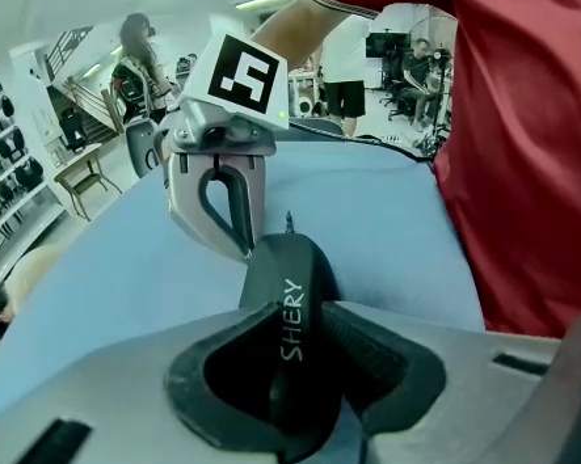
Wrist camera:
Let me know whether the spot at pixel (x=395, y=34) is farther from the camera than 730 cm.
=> no
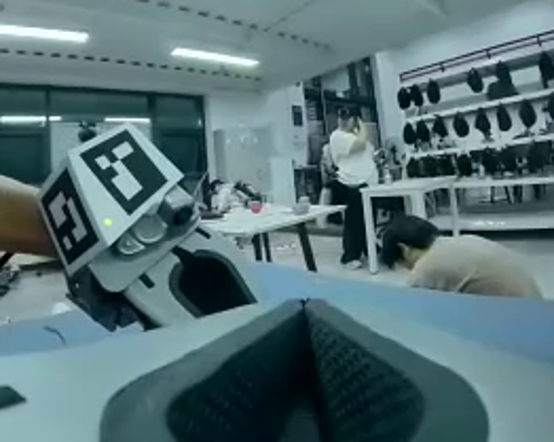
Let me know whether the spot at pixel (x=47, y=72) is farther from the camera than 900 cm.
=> no
